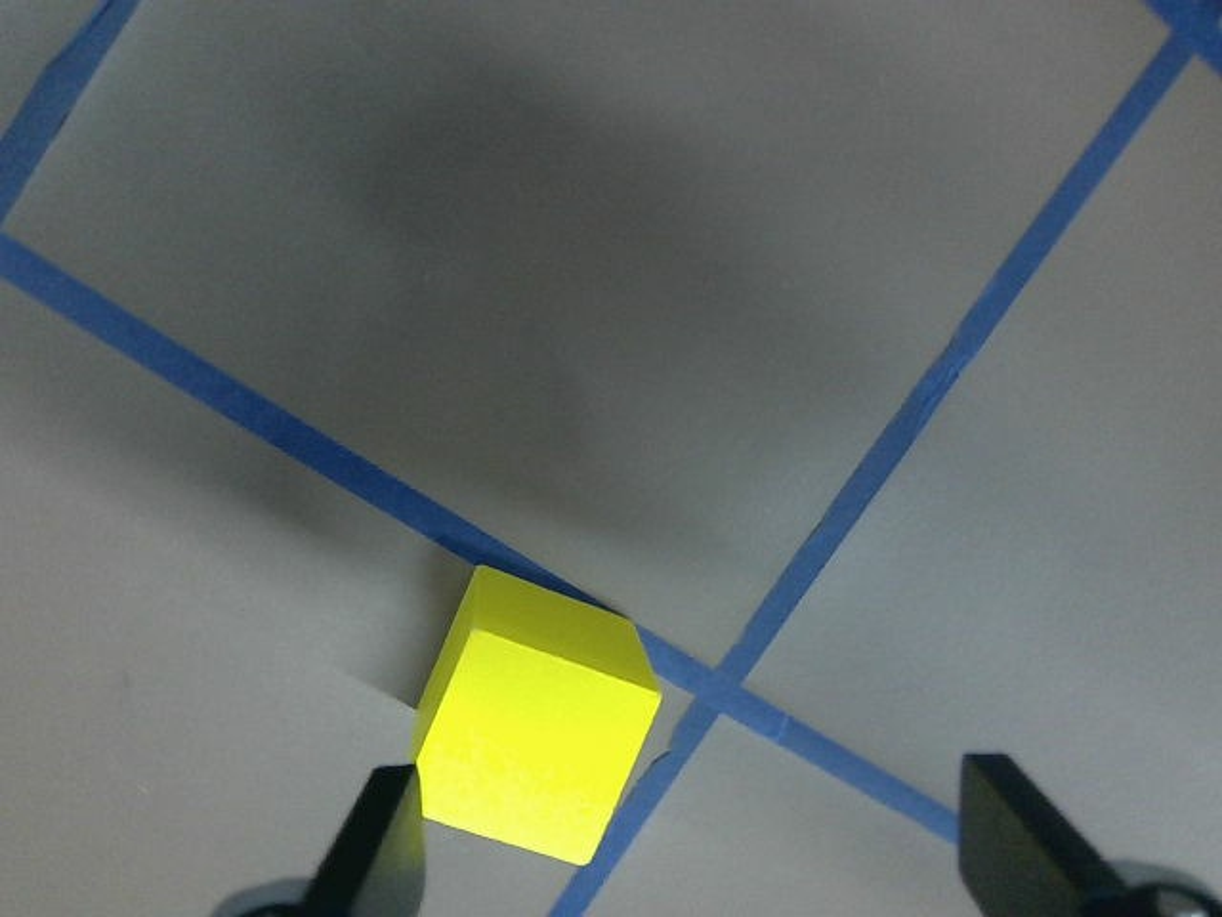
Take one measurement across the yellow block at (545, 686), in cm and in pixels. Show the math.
Actual size ≈ 6.3 cm
Edge pixels: (490, 838), (576, 603)
Apparent size = sqrt((576 - 490)^2 + (838 - 603)^2) = 250 px
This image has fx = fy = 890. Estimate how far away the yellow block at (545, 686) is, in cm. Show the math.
Distance from the camera = focal length * actual size / apparent size = 890 * 6.3 / 250 = 22.4 cm
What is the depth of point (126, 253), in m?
0.223
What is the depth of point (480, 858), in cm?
26.6
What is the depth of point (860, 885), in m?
0.285
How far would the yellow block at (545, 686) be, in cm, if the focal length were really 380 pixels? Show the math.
Distance from the camera = focal length * actual size / apparent size = 380 * 6.3 / 250 = 9.6 cm
